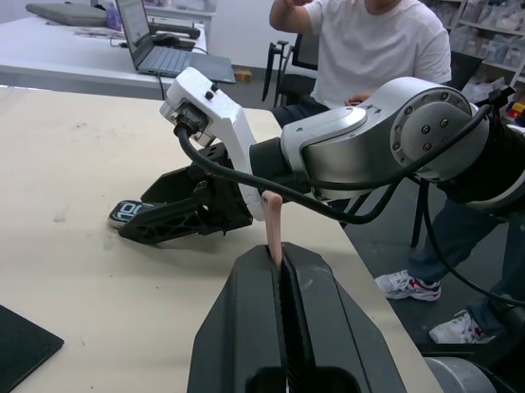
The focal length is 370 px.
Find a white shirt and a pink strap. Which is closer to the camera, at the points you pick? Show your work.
White shirt: pixel (370, 50), depth ≈ 106.9 cm
Pink strap: pixel (272, 200), depth ≈ 9.0 cm
Compare the depths: 9.0 < 106.9
Answer: pink strap
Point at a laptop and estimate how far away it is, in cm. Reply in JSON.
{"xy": [153, 60], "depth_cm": 101.7}
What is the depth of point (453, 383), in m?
0.366
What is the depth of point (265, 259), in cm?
8.6
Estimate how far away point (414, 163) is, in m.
0.244
